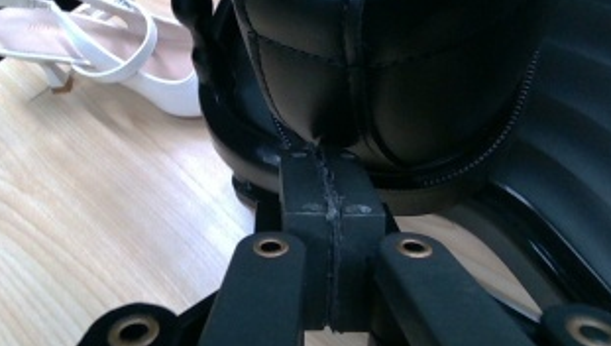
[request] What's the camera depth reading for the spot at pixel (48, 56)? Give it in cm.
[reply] 29.1 centimetres.
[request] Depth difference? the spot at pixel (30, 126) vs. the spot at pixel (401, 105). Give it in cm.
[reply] 24.2 centimetres.
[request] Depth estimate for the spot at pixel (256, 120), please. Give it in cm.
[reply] 18.4 centimetres.
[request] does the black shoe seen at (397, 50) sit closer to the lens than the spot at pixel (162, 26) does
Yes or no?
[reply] Yes.
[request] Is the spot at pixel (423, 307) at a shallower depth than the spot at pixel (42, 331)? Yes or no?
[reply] Yes.
